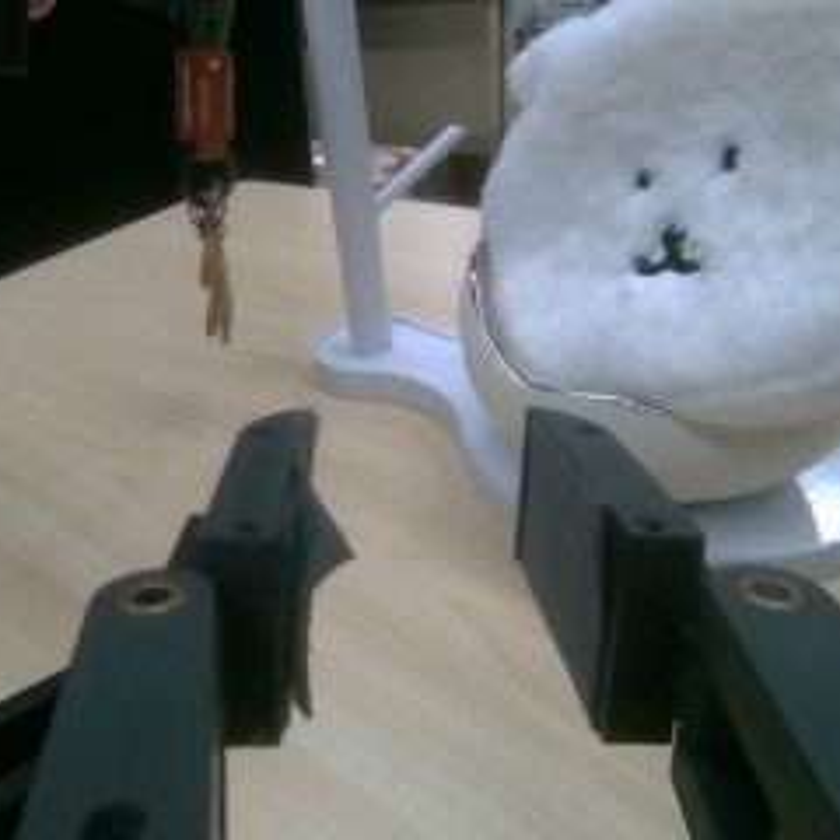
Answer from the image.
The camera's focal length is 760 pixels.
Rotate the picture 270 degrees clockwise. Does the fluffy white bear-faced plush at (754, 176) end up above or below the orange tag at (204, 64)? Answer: above
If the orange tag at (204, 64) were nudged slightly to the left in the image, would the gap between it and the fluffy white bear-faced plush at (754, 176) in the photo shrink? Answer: no
